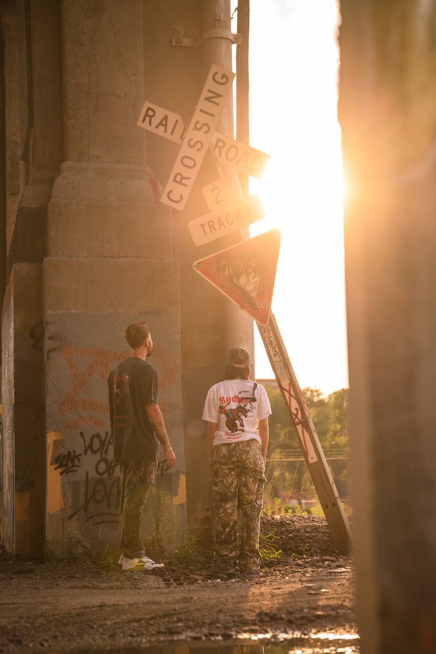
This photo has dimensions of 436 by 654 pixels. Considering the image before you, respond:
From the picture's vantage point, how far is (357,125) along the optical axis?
2020 millimetres

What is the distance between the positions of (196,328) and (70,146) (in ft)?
7.59

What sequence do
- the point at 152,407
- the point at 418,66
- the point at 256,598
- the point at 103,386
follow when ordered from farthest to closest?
the point at 103,386 > the point at 152,407 > the point at 256,598 > the point at 418,66

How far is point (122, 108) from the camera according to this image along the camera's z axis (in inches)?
293

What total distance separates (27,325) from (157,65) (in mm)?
3287

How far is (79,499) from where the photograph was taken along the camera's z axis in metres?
6.46

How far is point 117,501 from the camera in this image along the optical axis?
6523 millimetres

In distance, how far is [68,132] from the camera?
289 inches

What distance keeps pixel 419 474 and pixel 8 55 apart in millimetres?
13820

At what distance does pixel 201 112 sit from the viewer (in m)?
6.48

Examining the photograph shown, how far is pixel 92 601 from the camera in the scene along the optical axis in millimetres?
4387

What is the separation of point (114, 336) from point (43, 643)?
3.63 m

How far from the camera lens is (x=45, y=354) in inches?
267

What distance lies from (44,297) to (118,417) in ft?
5.31

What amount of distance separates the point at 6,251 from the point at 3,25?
4.39 m

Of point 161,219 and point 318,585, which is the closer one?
point 318,585

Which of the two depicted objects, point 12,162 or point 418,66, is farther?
point 12,162

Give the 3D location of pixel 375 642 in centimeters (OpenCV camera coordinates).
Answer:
(41, 82, 185)

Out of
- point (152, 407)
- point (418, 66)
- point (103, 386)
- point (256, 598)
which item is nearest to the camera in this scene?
point (418, 66)

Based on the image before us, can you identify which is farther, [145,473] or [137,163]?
[137,163]

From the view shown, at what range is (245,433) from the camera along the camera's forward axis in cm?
588

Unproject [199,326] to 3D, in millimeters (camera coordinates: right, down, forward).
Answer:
(-199, -9, 7699)

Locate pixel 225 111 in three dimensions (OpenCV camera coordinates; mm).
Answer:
(82, -2409, 7902)
